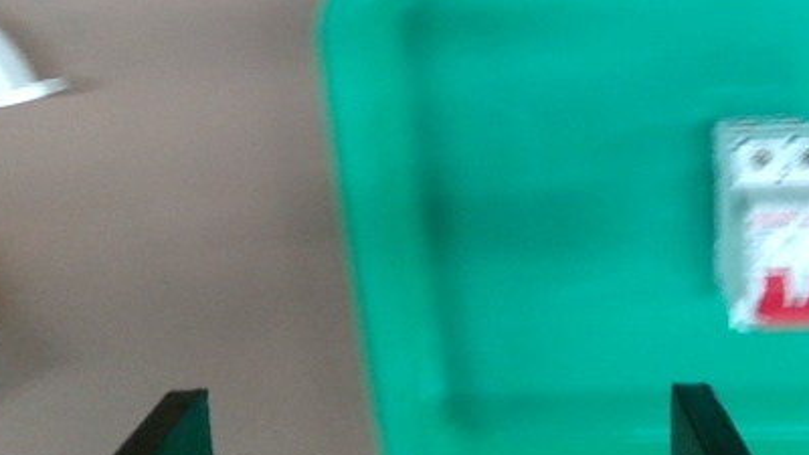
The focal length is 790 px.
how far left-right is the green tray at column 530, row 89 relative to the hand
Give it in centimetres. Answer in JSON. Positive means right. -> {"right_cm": 2.9}
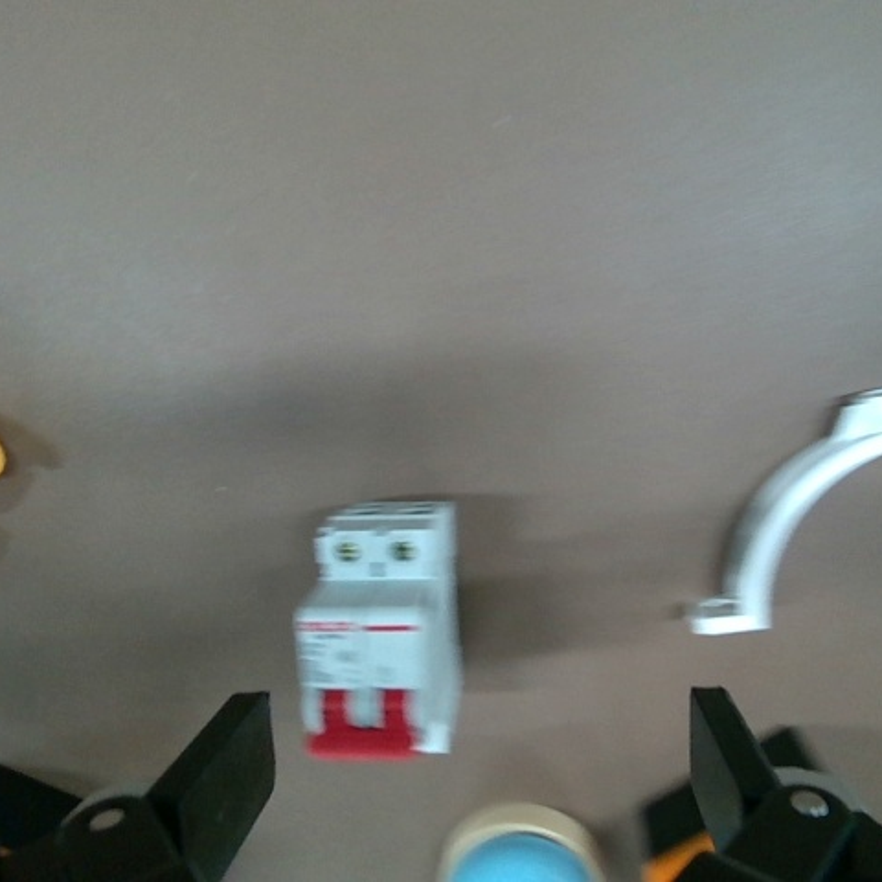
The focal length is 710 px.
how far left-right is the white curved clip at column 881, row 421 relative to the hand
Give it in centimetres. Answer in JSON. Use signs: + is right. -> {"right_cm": 12.9}
